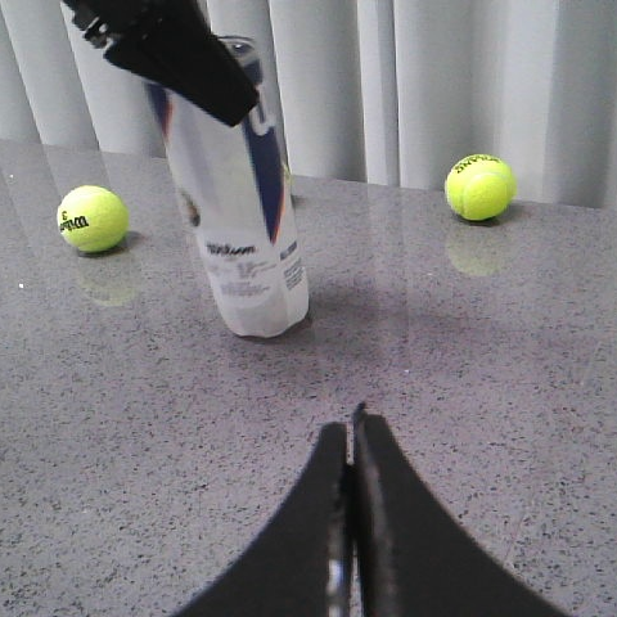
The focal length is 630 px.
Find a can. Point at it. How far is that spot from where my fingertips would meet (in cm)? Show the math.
Where the fingertips would meet: pixel (359, 467), depth: about 11.7 cm
Can: pixel (225, 167), depth: about 40.4 cm
Ahead = object depth - fingertip depth = 40.4 - 11.7 = 28.7 cm
Right of the fingertips: about -7.8 cm
Down from the fingertips: about -11.2 cm
Total distance = sqrt(ahead^2 + right^2 + down^2) = sqrt(28.7^2 + (-7.8)^2 + (-11.2)^2) = 31.8 cm
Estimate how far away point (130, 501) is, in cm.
35.4
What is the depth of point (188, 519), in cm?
33.9
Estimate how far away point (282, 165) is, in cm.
43.2
